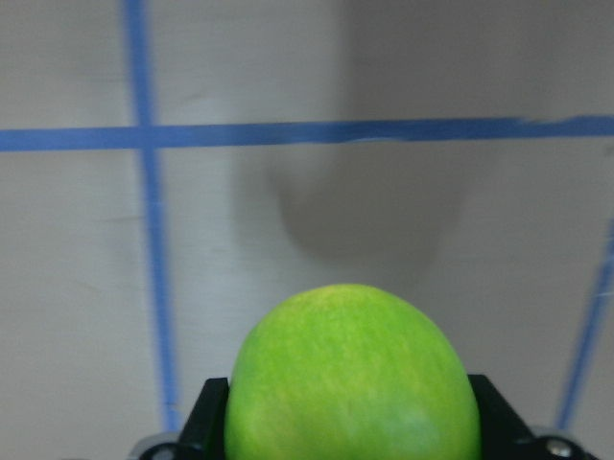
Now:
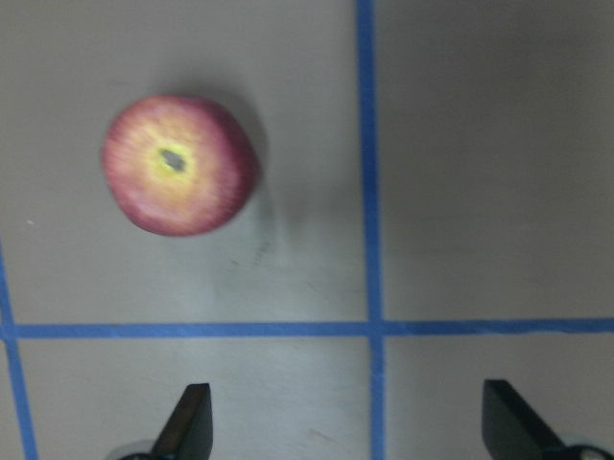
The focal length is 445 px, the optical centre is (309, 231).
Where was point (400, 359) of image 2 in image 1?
[181, 180]
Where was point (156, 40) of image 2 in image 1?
out of view
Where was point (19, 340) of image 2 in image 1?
out of view
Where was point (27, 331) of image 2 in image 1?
out of view
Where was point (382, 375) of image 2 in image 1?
[158, 202]
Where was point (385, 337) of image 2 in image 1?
[155, 147]
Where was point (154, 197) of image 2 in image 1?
out of view
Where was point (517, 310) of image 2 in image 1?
[336, 106]
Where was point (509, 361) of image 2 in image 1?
[329, 182]
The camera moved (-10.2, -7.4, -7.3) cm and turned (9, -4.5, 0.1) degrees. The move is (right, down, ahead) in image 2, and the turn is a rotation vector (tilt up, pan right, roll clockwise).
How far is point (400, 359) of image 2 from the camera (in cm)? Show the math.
Same point in image 1: (181, 180)
Lens distortion: small
Corrected for the turn = (181, 180) rotated by (-9, 4.5, -0.1) degrees = (219, 251)
Shift in x = 219 - 400 = -181 px
Pixels from centre = 219 - 309 = -90 px
Depth = (focal length * move right - pixels from centre * move ahead) / shift = (445 * (-10.2) - (-90) * (-7.3)) / (-181) = (-4539 - 657) / (-181) = -5196 / (-181) = 28.7 cm
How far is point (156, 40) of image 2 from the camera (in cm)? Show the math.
Same point in image 1: out of view, so can't triangulate
Depth ≈ 25.3 cm
